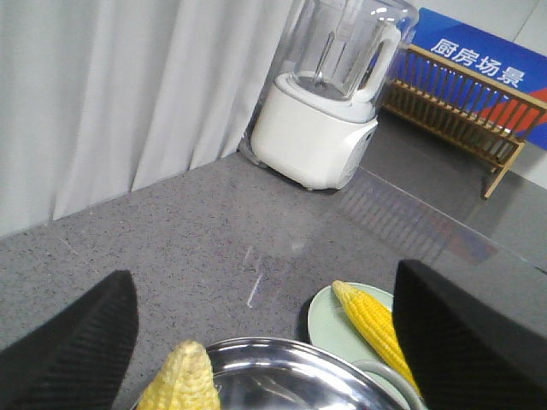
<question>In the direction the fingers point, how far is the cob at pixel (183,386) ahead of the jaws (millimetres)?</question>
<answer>44 mm.</answer>
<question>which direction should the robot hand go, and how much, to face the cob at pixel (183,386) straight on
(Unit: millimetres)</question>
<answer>35 mm to the left, 79 mm down.</answer>
